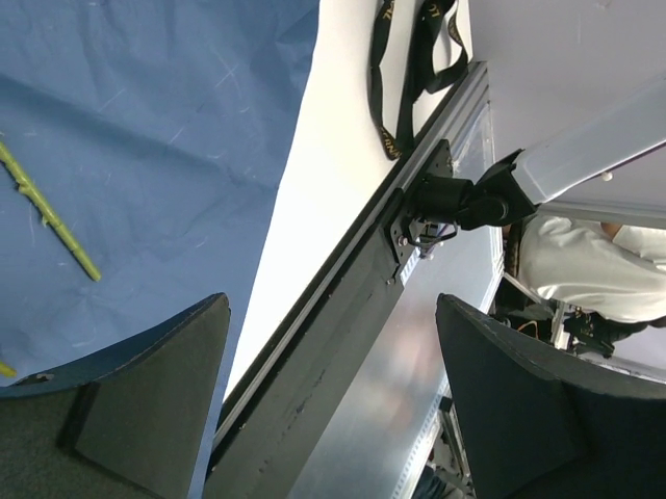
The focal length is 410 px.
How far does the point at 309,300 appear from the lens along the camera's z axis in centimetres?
41.2

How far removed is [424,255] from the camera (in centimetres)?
61.1

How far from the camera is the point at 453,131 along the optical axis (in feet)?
2.082

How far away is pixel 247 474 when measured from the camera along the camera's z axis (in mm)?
372

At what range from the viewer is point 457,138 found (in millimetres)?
650

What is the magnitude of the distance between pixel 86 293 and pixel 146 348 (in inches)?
6.62

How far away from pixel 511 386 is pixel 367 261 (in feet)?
1.301

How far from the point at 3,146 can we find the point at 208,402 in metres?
0.158

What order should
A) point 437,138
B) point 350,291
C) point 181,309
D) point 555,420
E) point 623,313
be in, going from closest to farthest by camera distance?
point 555,420 < point 181,309 < point 350,291 < point 437,138 < point 623,313

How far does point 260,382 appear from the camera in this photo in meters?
0.374

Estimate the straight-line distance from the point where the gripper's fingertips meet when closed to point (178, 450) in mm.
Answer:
68

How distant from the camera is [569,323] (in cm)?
286.1

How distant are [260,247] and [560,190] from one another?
329 millimetres

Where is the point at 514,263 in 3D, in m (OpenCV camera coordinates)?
(0.883, 0.036, 2.010)

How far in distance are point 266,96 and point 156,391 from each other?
0.268m

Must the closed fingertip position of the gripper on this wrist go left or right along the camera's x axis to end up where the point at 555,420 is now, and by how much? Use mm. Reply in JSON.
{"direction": "right", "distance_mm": 40}

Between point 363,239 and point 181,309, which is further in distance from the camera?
point 363,239

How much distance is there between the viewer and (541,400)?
0.075m

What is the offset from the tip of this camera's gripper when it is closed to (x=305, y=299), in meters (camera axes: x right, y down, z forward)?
(-0.028, 0.026, 0.255)

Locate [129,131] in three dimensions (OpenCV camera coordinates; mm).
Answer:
(-119, -72, 234)

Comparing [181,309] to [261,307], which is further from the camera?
[261,307]

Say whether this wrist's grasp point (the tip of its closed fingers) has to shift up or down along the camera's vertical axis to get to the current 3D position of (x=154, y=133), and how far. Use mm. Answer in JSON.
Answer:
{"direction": "up", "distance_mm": 92}

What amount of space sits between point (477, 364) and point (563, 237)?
1.963m

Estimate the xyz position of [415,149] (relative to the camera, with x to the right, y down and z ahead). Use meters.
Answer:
(0.106, -0.142, 0.541)

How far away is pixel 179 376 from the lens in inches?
4.14

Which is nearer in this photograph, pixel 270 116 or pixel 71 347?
pixel 71 347

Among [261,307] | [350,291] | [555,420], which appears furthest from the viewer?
[350,291]
